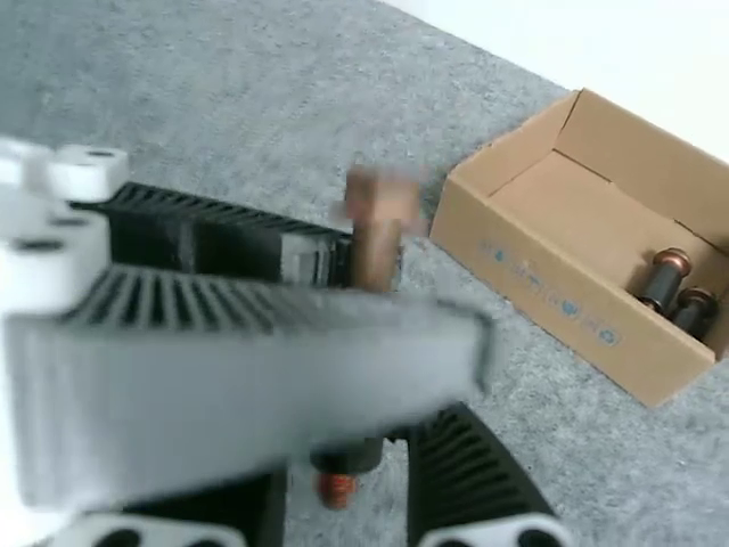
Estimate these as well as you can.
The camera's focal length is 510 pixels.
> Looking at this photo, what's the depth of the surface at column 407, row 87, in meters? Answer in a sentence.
From the lens, the surface at column 407, row 87 is about 0.422 meters away.
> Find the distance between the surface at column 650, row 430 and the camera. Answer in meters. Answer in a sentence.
Measured from the camera, the surface at column 650, row 430 is 0.250 meters away.
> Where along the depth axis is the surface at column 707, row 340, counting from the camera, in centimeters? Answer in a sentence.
In camera coordinates, the surface at column 707, row 340 has a depth of 25.9 centimeters.
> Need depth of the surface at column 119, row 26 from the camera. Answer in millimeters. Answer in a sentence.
Looking through the camera, the surface at column 119, row 26 is about 424 millimeters away.
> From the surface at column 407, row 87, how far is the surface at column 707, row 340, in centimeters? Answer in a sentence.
The surface at column 707, row 340 lies at a distance from the surface at column 407, row 87 of about 28.5 centimeters.
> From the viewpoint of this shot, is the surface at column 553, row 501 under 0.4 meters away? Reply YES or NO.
YES.
